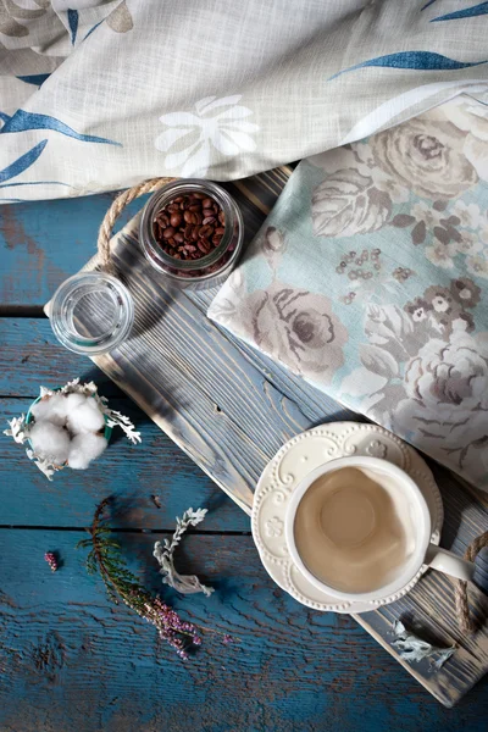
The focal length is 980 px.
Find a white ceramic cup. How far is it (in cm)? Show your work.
Location: (416, 525)
Endpoints: (297, 488), (470, 578)
Span in the image = √((470 − 297)² + (578 − 488)²) = 195 px
True span ≈ 12.7 cm
Depth = focal length × true span / span in the image = 980 × 12.7 / 195 = 63.8 cm
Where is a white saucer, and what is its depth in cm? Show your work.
Location: (305, 464)
Endpoints: (269, 574), (386, 430)
Span in the image = √((386 − 269)² + (574 − 430)²) = 186 px
True span ≈ 13.2 cm
Depth = focal length × true span / span in the image = 980 × 13.2 / 186 = 69.5 cm
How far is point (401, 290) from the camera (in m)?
0.694
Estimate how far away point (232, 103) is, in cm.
65.9
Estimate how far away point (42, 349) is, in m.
0.778
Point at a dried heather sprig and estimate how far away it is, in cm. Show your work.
Location: (133, 588)
Endpoints: (88, 530), (187, 658)
Span in the image = √((187 − 88)² + (658 − 530)²) = 162 px
True span ≈ 12.7 cm
Depth = focal length × true span / span in the image = 980 × 12.7 / 162 = 76.8 cm
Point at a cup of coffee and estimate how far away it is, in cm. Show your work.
Location: (365, 532)
Endpoints: (292, 498), (470, 578)
Span in the image = √((470 − 292)² + (578 − 498)²) = 195 px
True span ≈ 13.2 cm
Depth = focal length × true span / span in the image = 980 × 13.2 / 195 = 66.3 cm
